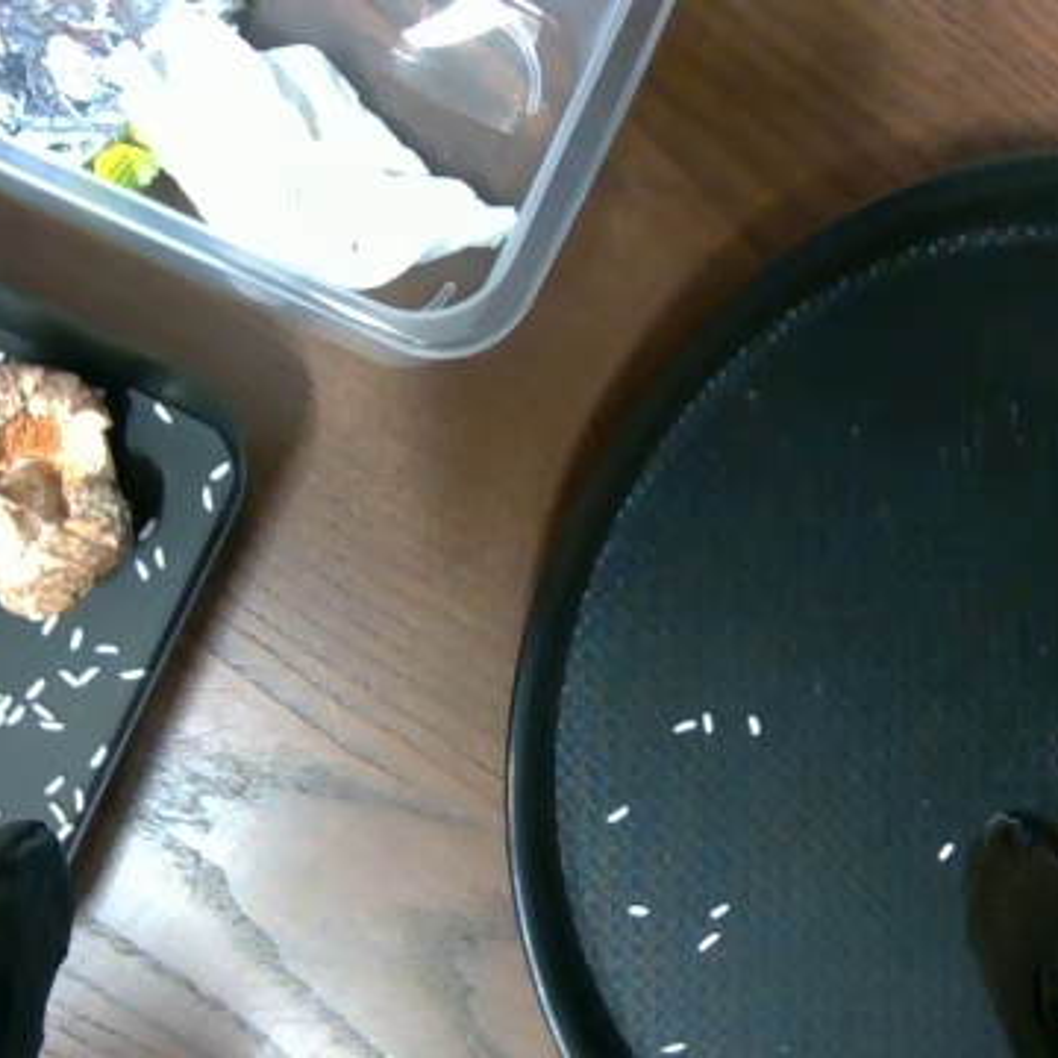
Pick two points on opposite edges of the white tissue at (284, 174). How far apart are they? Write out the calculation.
Real size ≈ 5.1 cm
Opposite edges: (229, 242), (352, 92)
Size in the image = √((352 − 229)² + (242 − 92)²) = 194 px
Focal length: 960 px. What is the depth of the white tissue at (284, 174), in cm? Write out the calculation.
Distance = focal length × real size / size in the image = 960 × 5.1 / 194 = 25.2 cm
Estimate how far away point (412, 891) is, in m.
0.273
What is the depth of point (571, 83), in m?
0.275
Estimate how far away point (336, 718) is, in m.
0.270
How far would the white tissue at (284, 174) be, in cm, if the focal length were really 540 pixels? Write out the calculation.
Distance = focal length × real size / size in the image = 540 × 5.1 / 194 = 14.2 cm
